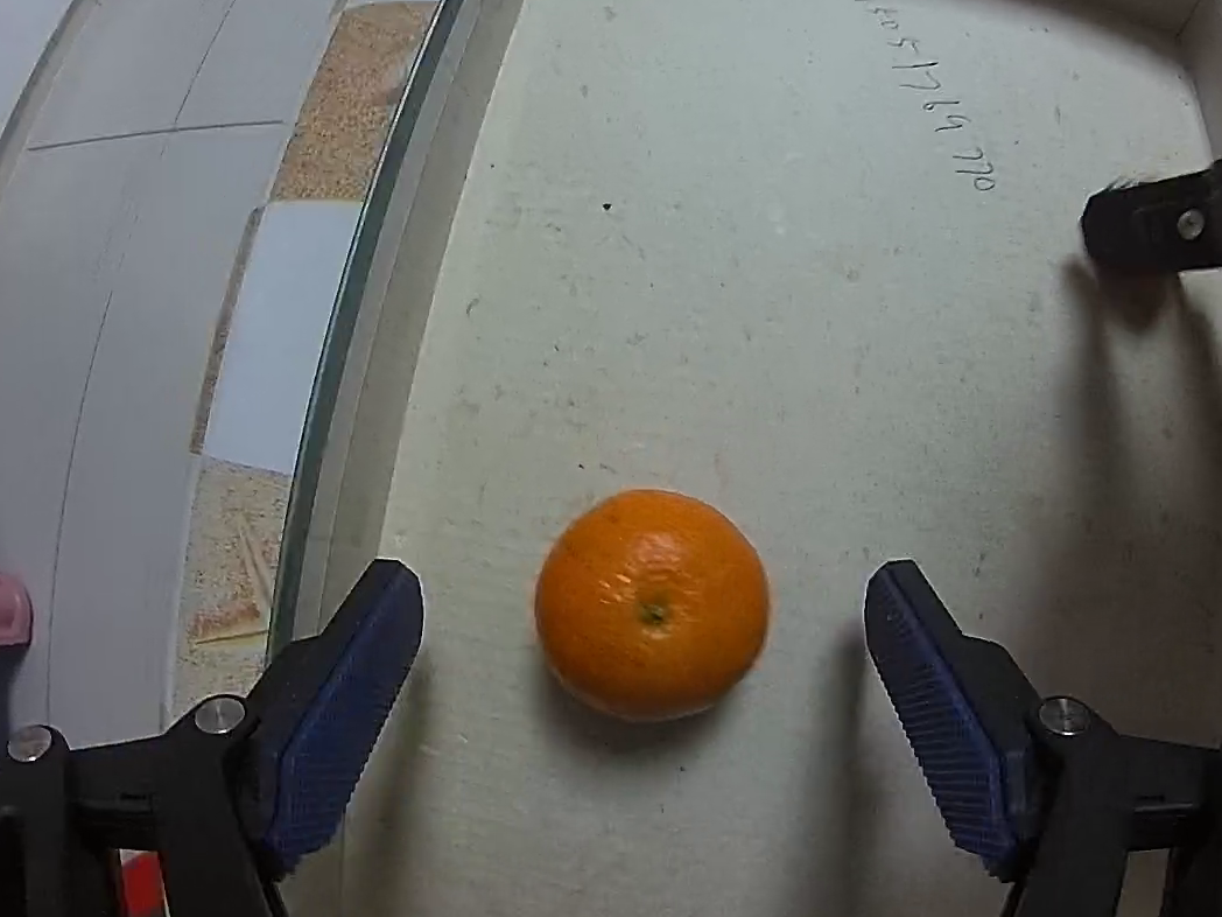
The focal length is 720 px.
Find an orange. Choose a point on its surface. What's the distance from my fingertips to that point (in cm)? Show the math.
Where the fingertips would meet: pixel (641, 565), depth: about 13.1 cm
Orange: pixel (651, 604), depth: about 10.4 cm
Ahead = object depth - fingertip depth = 10.4 - 13.1 = -2.7 cm
Right of the fingertips: about 0.2 cm
Down from the fingertips: about -0.1 cm
Total distance = sqrt(ahead^2 + right^2 + down^2) = sqrt((-2.7)^2 + 0.2^2 + (-0.1)^2) = 2.7 cm
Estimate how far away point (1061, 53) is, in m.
0.162
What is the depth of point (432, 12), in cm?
17.6
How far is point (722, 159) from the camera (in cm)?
15.8
